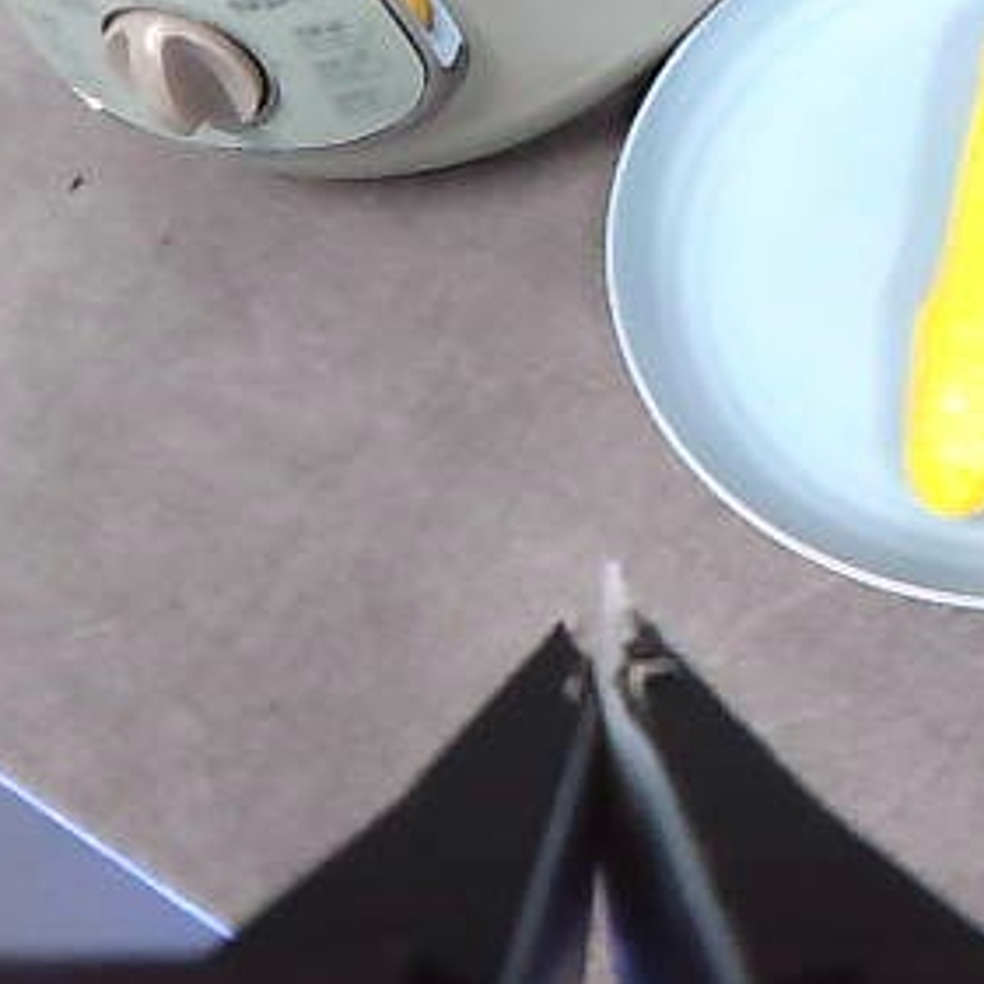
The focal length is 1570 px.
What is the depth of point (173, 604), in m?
0.41
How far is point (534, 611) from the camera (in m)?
0.38
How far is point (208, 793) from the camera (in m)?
0.39
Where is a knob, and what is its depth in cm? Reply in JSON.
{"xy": [194, 78], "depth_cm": 35.4}
